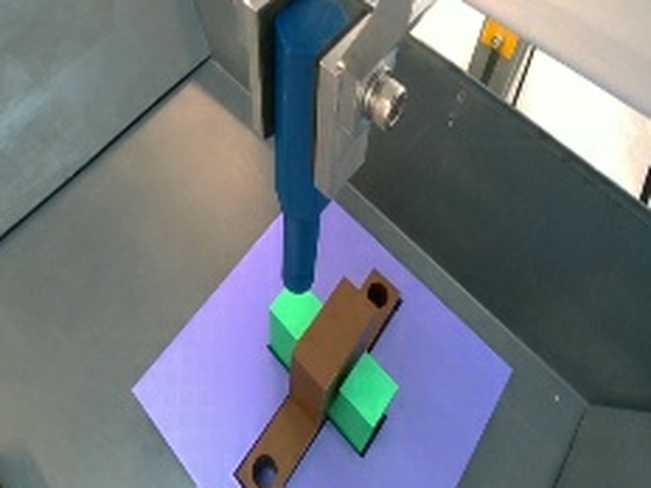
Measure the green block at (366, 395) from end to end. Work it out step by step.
Actual span ~ 5.4 cm
Edge pixels: (344, 433), (383, 368)
Span in the image = sqrt((383 - 344)**2 + (433 - 368)**2) = 76 px
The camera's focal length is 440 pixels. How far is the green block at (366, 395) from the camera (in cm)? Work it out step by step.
Depth = focal length * actual span / span in the image = 440 * 5.4 / 76 = 31.3 cm
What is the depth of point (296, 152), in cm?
14.1
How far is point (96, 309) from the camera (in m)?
0.45
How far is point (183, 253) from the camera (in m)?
0.48
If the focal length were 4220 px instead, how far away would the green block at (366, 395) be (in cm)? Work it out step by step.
Depth = focal length * actual span / span in the image = 4220 * 5.4 / 76 = 299.8 cm
